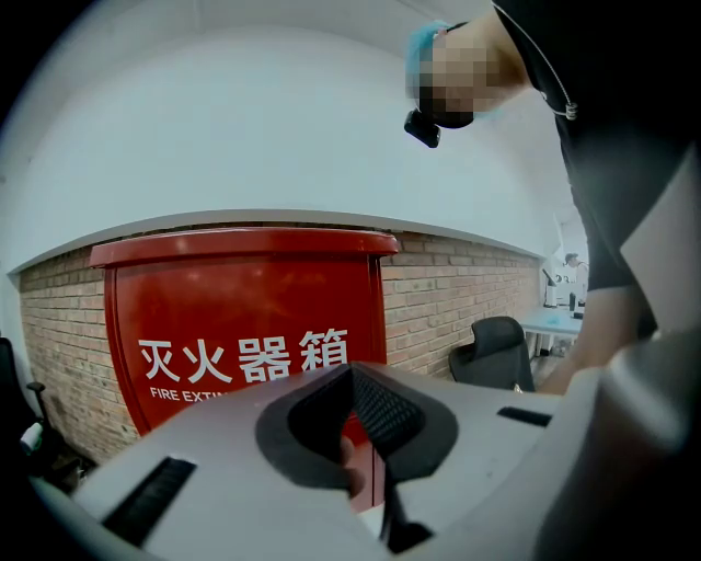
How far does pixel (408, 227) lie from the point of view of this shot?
58.0 centimetres.
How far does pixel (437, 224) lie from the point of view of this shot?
56.3 centimetres.
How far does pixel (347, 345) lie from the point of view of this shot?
15.9 centimetres.
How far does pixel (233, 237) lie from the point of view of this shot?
12.0 centimetres.
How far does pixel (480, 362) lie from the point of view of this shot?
62.5 centimetres.
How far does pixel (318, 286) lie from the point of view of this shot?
15.0 centimetres.
